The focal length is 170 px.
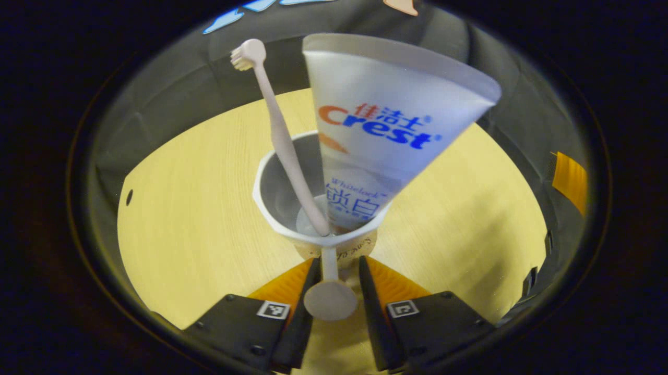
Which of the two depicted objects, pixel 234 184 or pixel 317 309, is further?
pixel 234 184

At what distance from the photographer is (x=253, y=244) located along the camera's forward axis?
17.1 cm

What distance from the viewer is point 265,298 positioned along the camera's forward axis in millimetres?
71

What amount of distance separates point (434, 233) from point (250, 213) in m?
0.228

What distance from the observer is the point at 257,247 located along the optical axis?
169mm

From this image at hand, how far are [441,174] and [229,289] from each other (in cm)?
33.3

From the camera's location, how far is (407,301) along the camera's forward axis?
0.062 metres

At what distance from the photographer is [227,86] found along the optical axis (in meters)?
0.342

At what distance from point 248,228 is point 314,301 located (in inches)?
5.73

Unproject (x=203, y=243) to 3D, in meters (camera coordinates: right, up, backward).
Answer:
(-0.172, -0.080, -0.162)

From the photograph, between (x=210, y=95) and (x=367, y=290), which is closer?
(x=367, y=290)

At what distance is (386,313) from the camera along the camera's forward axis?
0.194 feet

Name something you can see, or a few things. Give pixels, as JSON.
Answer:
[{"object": "coaster", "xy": [360, 249]}, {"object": "cup", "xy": [271, 208]}]

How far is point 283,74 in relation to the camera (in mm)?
340

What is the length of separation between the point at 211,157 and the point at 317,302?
0.303 m

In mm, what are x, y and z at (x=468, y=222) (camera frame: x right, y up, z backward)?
(188, -50, -171)

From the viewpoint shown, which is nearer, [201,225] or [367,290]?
[367,290]

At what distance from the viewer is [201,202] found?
0.626ft
